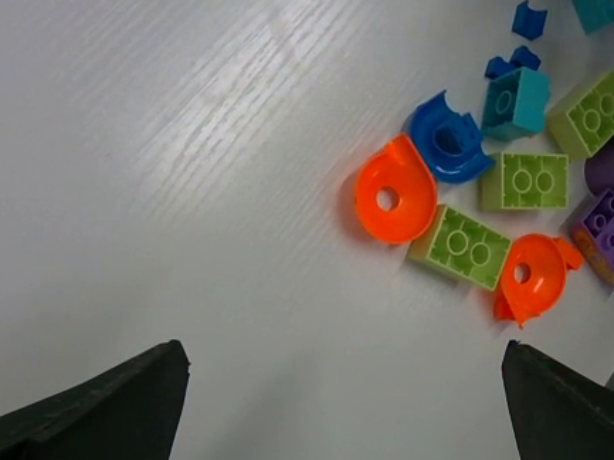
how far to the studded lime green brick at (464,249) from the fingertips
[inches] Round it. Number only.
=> 7
